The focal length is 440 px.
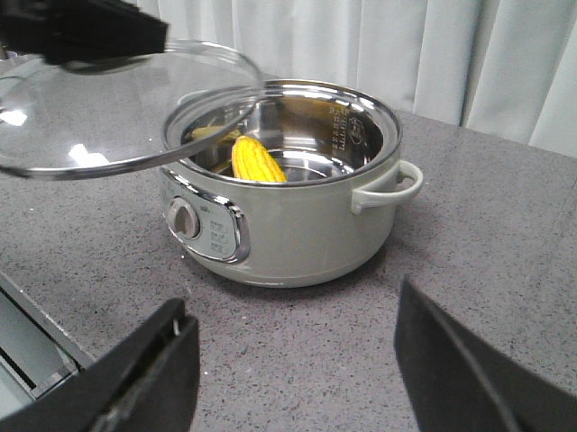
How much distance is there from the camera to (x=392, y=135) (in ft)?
1.39

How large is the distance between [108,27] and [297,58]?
0.63 metres

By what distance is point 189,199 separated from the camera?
38.5cm

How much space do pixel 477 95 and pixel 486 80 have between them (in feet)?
0.09

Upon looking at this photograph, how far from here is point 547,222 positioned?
0.53m

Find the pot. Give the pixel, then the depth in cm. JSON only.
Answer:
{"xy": [297, 211], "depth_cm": 36.5}

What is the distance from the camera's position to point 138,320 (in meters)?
0.41

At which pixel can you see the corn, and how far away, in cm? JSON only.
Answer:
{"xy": [257, 161], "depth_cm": 46.5}

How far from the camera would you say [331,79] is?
0.86 metres

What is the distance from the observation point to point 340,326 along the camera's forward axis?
407mm

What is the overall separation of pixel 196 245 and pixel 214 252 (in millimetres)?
21

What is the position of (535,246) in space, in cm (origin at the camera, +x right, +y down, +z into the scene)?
(27.8, 4.5, 49.7)

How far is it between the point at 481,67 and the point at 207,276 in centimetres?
52.7

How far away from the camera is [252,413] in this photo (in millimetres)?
340

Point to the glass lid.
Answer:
[118,108]

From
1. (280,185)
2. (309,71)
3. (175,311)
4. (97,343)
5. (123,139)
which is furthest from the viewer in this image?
(309,71)

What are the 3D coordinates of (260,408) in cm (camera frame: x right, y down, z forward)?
(-2.0, 15.6, 34.4)

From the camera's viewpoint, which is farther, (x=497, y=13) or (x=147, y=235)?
(x=497, y=13)

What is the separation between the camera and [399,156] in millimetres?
411

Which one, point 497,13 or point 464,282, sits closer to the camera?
point 464,282
